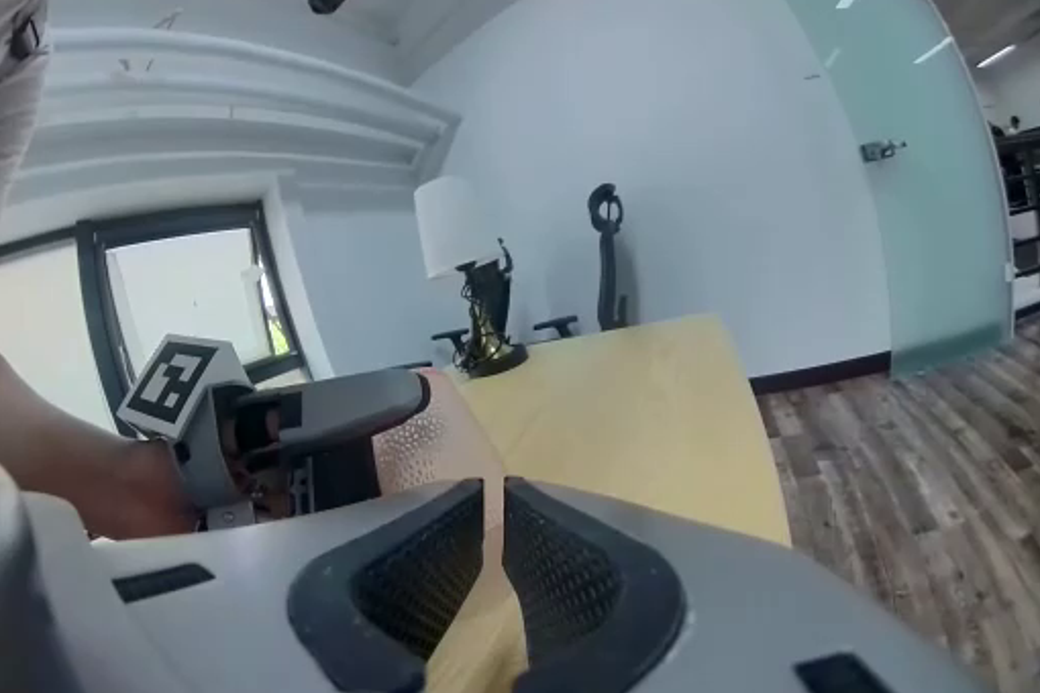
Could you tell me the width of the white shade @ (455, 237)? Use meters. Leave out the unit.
0.117
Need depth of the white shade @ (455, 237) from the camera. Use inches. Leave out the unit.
20.8
